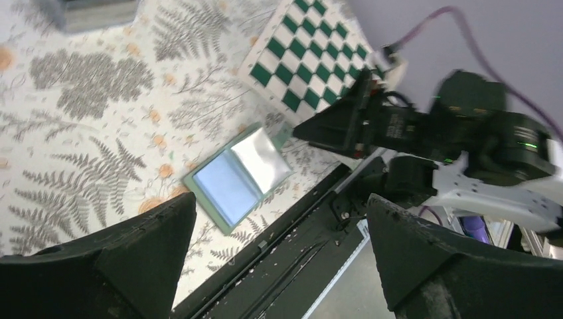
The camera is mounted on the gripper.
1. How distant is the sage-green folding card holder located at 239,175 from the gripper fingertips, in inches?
11.5 in in a straight line.
